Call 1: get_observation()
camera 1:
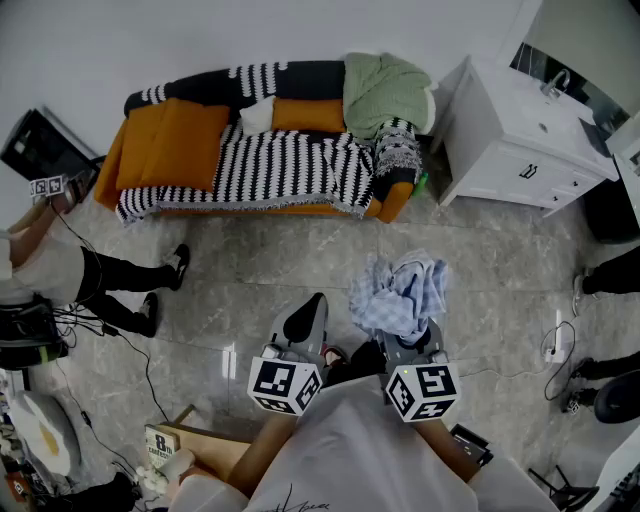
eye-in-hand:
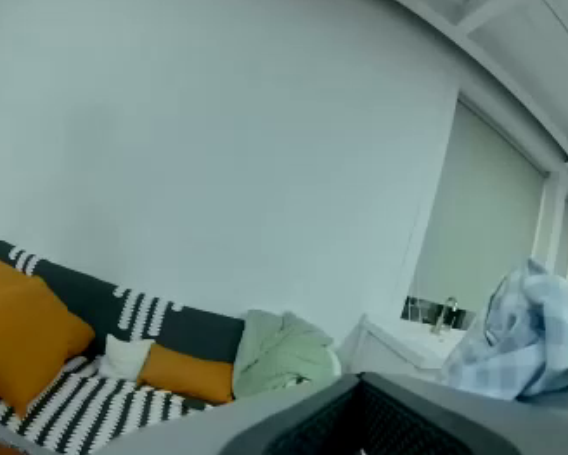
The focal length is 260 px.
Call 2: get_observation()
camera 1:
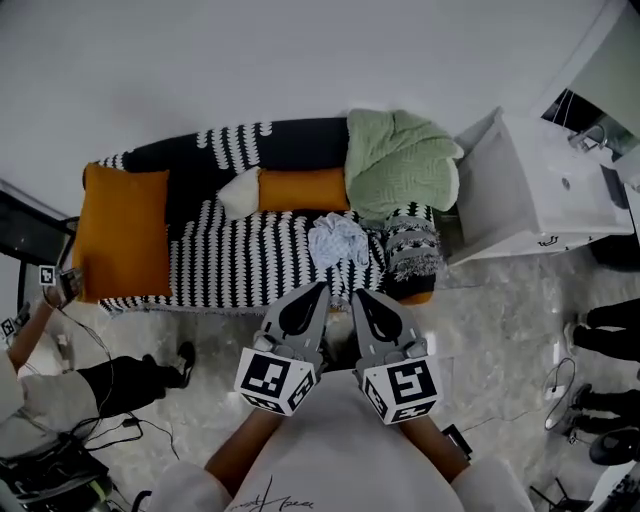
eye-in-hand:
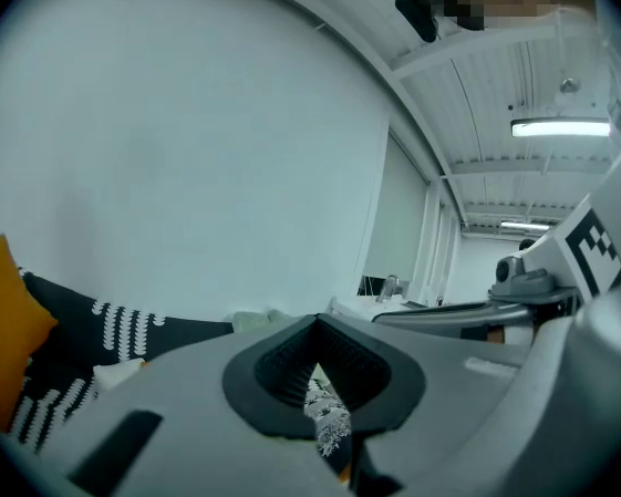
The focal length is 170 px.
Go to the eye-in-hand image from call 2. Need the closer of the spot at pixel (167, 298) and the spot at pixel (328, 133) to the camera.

spot at pixel (167, 298)

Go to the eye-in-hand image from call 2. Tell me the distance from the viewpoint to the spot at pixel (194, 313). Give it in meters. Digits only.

0.61

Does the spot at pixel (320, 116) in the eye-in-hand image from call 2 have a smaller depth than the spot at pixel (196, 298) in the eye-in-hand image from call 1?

Yes.

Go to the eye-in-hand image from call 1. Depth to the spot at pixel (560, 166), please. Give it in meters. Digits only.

1.70

